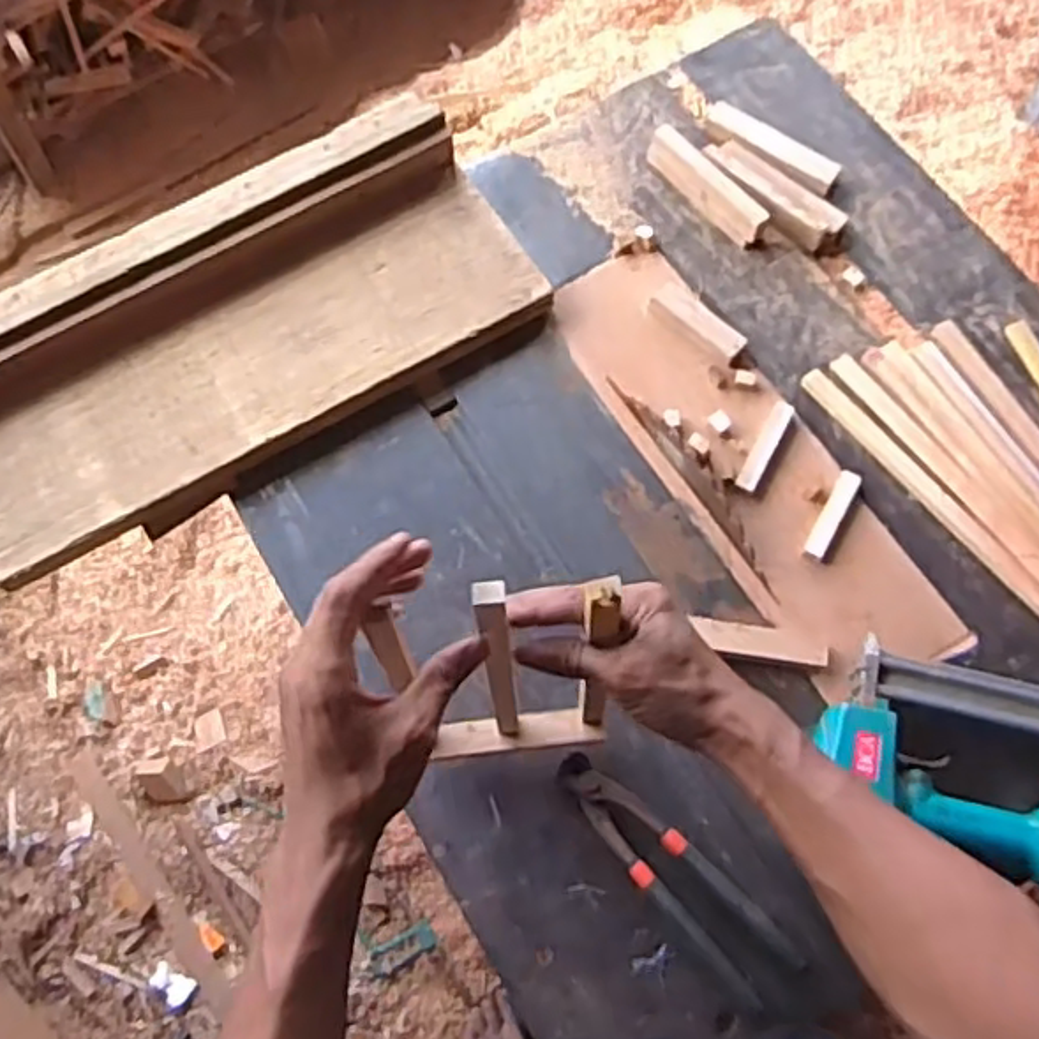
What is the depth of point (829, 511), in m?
0.808
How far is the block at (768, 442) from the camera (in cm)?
84.0
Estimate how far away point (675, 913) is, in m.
0.720
